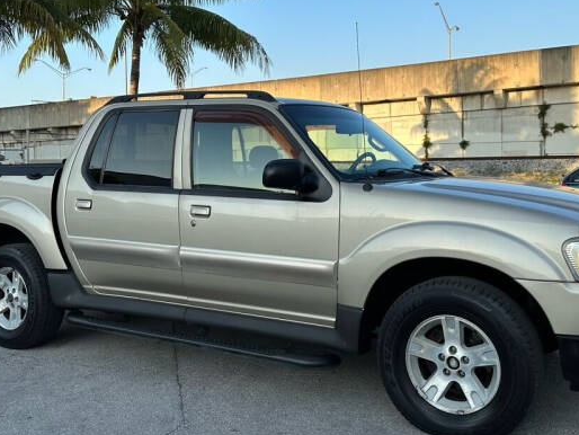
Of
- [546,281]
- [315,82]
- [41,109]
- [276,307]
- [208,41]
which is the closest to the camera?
[546,281]

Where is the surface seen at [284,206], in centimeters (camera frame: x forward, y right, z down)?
(368, -3, -6)

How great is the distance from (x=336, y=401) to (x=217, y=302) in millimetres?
941

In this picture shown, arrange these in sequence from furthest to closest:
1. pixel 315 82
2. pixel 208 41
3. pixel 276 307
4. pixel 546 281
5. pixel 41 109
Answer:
pixel 41 109 > pixel 315 82 > pixel 208 41 > pixel 276 307 > pixel 546 281

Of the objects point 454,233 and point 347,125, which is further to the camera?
point 347,125

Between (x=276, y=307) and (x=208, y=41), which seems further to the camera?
(x=208, y=41)

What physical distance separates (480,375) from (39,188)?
11.1ft

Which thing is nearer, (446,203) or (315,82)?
(446,203)

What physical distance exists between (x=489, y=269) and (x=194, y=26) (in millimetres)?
17143

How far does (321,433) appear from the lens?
3.40m

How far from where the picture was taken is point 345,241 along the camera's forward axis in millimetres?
3509

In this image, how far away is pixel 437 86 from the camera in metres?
23.4

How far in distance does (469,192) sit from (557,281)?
0.70 m

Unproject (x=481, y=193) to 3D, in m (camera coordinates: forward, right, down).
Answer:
(3.44, 1.06, -0.13)

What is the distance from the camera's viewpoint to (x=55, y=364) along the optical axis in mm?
4601

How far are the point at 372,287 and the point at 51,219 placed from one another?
2579 mm

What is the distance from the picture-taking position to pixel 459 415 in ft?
10.7

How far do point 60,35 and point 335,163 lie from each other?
48.4ft

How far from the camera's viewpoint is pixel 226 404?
380 cm

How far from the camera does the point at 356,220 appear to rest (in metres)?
3.47

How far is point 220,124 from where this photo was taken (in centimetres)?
408

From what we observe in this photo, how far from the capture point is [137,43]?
1914 cm

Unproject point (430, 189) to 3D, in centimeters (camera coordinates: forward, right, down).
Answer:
(346, 78, -15)
